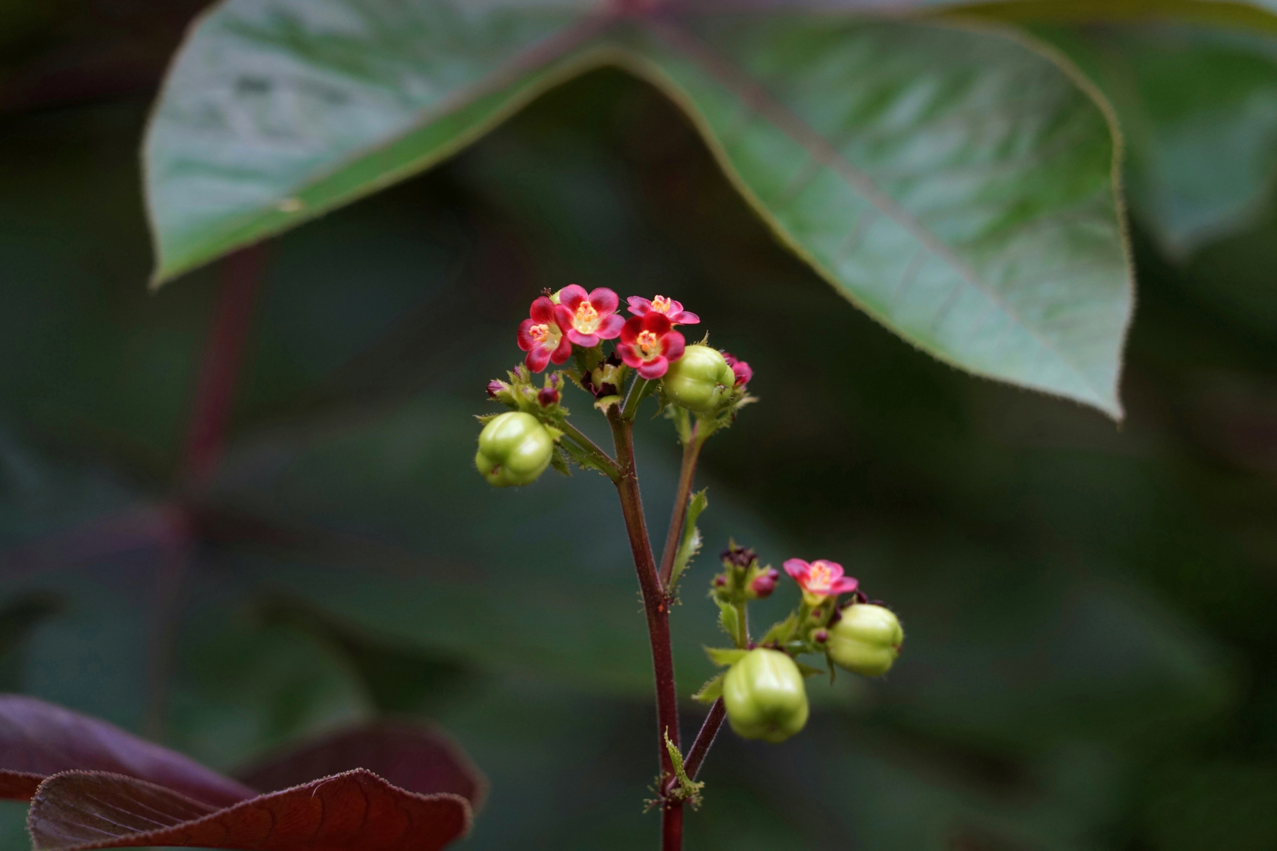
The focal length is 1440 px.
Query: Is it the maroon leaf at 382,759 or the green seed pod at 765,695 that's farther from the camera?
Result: the maroon leaf
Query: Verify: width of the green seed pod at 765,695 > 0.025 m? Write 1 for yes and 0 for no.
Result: 0
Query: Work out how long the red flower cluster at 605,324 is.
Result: 0.029 m
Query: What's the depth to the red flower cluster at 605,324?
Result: 0.181 m
